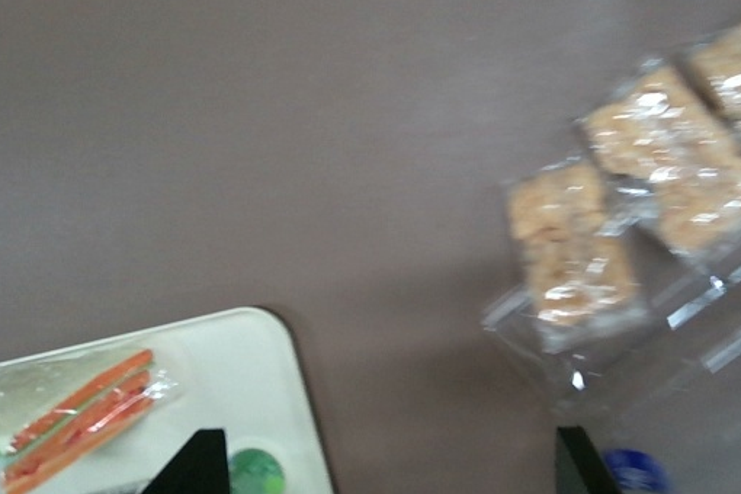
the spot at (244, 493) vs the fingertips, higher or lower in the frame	lower
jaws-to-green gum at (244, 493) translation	left 12.5 centimeters, then down 15.6 centimeters, then forward 22.2 centimeters
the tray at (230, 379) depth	44.2 centimeters
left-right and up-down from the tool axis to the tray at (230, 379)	left 15.1 centimeters, then down 9.3 centimeters
